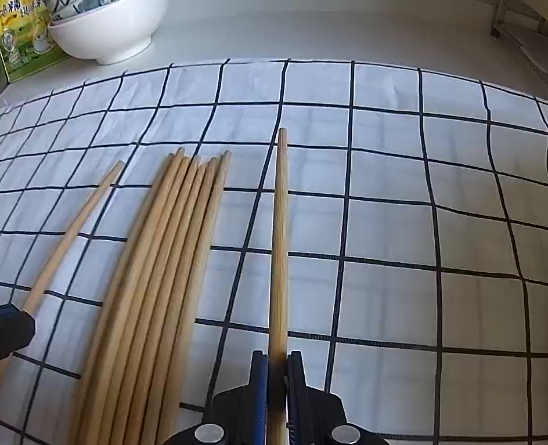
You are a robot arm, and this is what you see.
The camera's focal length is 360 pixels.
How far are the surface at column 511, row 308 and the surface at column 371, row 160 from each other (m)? Roughly 0.113 metres.
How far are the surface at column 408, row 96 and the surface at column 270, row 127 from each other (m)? Roughly 0.095 metres.
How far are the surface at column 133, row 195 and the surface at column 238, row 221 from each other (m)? Roughly 0.071 metres.
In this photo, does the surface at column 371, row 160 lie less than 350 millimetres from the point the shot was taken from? yes
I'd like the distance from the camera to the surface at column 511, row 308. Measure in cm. The depth is 13.8 centimetres.
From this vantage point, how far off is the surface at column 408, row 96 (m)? The depth is 0.218 metres.
